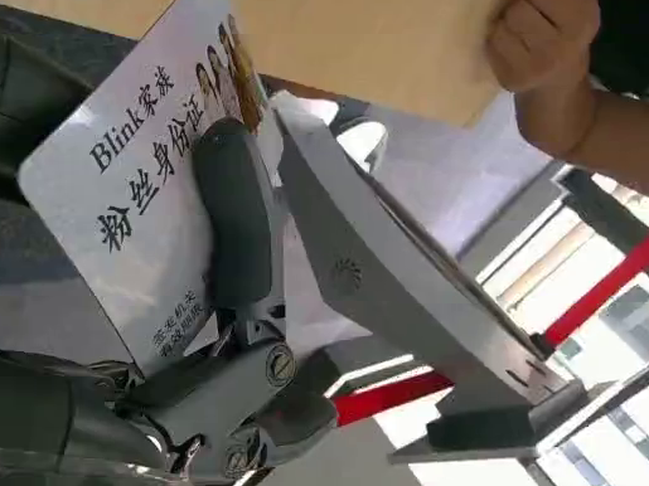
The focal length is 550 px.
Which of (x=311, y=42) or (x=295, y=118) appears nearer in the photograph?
(x=311, y=42)

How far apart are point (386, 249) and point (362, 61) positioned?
882mm

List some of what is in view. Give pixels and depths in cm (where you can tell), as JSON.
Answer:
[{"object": "white card", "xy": [132, 205]}, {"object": "slanted grey sensor stand", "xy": [393, 295], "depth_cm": 123.4}, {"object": "wooden desk", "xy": [368, 29], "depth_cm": 41.2}]

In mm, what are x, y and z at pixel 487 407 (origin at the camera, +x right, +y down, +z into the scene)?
(316, 327, 1124)

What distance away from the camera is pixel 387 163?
2.143 meters

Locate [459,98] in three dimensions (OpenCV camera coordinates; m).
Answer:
(0.130, -0.142, 0.565)

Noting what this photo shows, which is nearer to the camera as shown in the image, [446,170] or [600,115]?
[600,115]

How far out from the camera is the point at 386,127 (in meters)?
1.935

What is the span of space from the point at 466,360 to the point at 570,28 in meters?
0.780

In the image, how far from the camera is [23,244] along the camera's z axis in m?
1.343

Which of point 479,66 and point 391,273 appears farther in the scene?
point 391,273

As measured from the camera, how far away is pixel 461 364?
45.03 inches

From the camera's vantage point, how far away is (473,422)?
110.3 centimetres

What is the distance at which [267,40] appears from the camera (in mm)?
358

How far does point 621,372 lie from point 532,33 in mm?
3001

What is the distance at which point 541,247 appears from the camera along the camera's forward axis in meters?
3.497

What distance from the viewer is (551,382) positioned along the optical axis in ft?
3.807

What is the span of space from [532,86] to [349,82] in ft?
0.617
